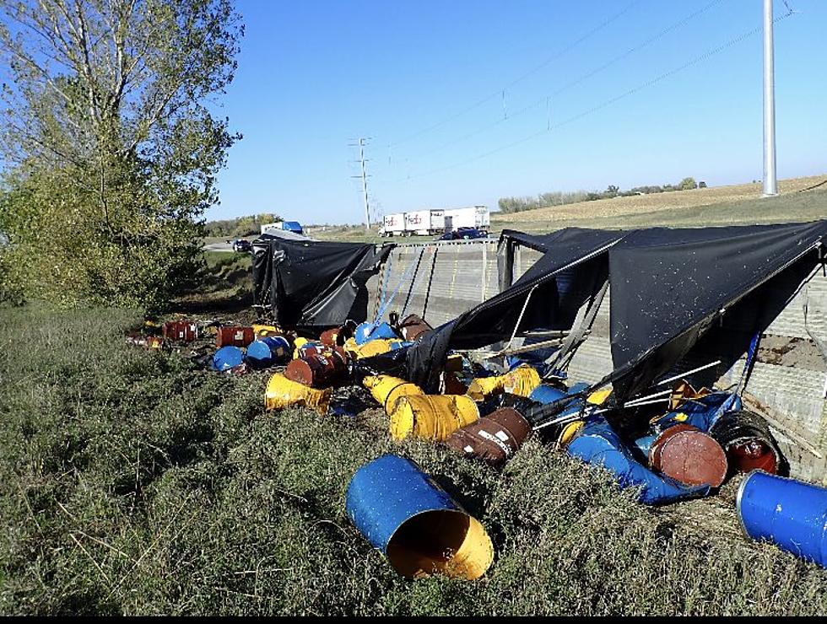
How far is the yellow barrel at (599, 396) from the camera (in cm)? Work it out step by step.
Edge pixels: (586, 401), (612, 388)
Real size ~ 28.2 cm
Size in pixels = sqrt((612 - 586)**2 + (401 - 388)**2) = 29 px
Focal length ~ 610 px
Distance from the camera = focal length * real size / size in pixels = 610 * 28.2 / 29 = 593.2 cm
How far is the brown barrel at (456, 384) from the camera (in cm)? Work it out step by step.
Edge pixels: (443, 386), (467, 386)
Real size ~ 28.8 cm
Size in pixels = 467 - 443 = 24 px
Distance from the camera = focal length * real size / size in pixels = 610 * 28.8 / 24 = 732.0 cm
